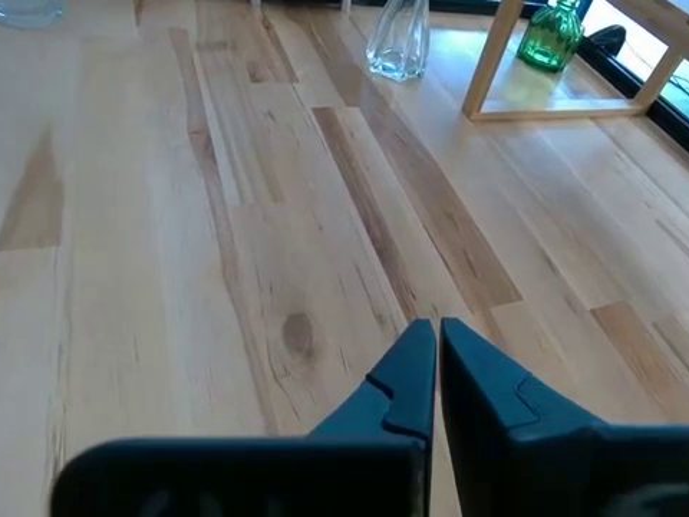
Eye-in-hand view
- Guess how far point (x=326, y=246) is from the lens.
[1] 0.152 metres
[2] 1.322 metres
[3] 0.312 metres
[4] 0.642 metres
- [3] 0.312 metres
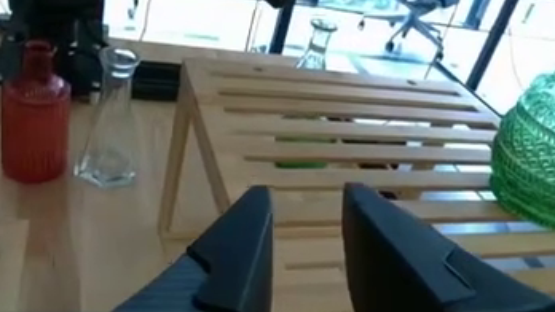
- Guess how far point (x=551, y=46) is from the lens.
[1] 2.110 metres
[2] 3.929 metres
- [2] 3.929 metres
